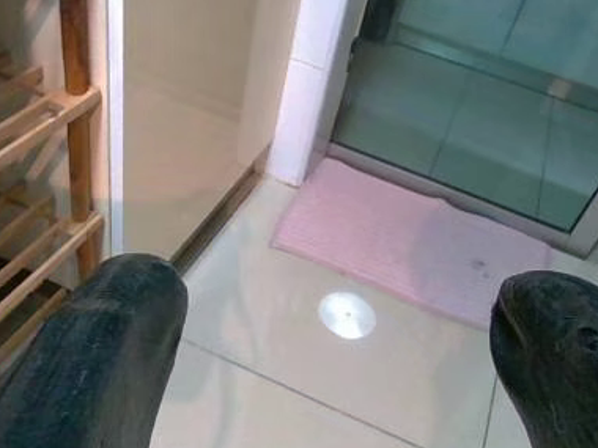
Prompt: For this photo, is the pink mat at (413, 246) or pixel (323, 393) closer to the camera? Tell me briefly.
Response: Pixel (323, 393), it seems.

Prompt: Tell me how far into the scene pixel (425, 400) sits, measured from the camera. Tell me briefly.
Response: Somewhere near 96.5 cm.

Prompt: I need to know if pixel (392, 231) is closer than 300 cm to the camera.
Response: yes

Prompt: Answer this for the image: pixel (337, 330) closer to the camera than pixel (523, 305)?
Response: no

